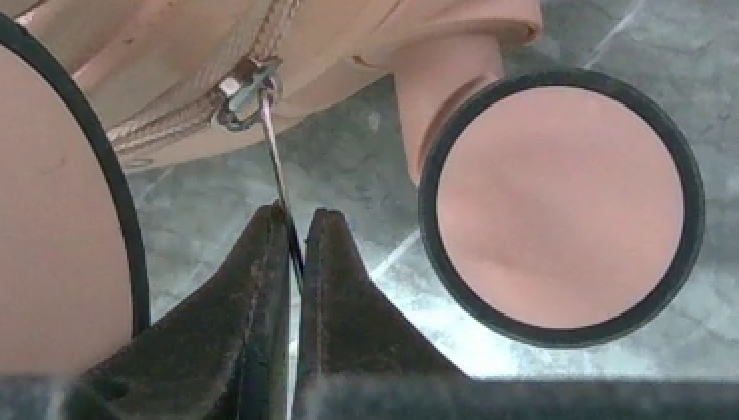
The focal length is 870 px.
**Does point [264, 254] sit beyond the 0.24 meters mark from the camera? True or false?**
False

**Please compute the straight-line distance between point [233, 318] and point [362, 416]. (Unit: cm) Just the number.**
6

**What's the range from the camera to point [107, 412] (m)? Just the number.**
0.04

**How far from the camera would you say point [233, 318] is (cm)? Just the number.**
9

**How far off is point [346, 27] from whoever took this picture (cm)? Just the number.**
16

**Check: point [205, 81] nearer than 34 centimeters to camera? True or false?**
True

